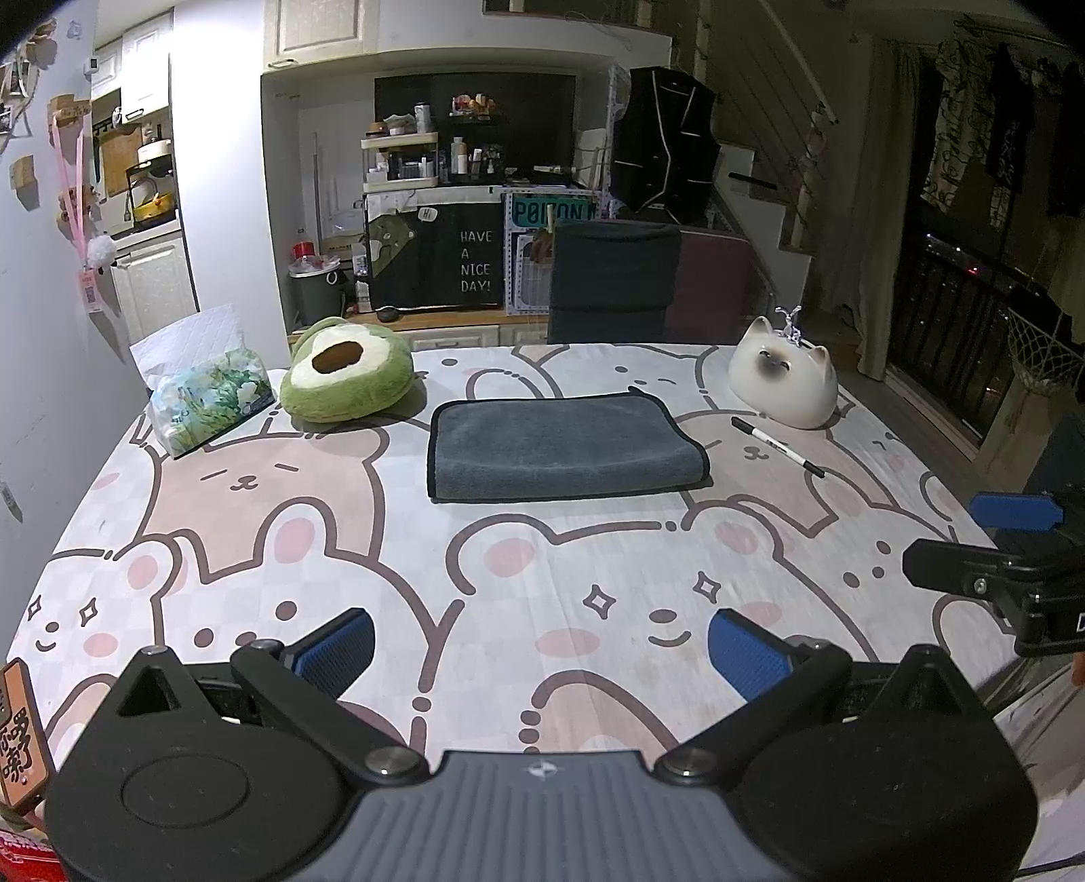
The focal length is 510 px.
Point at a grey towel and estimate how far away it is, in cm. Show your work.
Pixel: (601, 445)
Opposite edges: (429, 455), (689, 438)
Apparent size = √((689 − 429)² + (455 − 438)²) = 261 px
True size ≈ 29.4 cm
Depth = focal length × true size ÷ apparent size = 510 × 29.4 ÷ 261 = 57.4 cm
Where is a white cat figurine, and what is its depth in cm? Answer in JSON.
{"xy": [788, 380], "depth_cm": 62.0}
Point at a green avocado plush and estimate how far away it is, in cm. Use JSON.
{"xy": [348, 372], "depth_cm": 55.3}
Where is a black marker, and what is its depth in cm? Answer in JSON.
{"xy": [740, 424], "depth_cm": 63.7}
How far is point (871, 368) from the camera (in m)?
2.560
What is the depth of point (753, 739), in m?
0.065
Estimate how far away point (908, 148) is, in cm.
177.8
